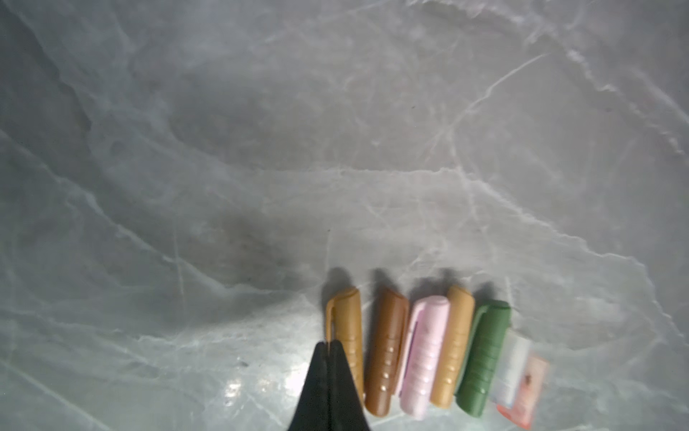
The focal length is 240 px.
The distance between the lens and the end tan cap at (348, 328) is 11.4 cm.
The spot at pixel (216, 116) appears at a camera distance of 10.8 cm.
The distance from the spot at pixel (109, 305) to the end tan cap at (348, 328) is 10.7 cm.
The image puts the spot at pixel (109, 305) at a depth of 10.6 cm.
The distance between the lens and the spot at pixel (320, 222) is 11.9 cm.
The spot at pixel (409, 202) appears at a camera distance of 12.6 cm.
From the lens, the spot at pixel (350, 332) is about 11.4 cm away.
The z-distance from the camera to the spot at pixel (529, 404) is 13.1 cm.
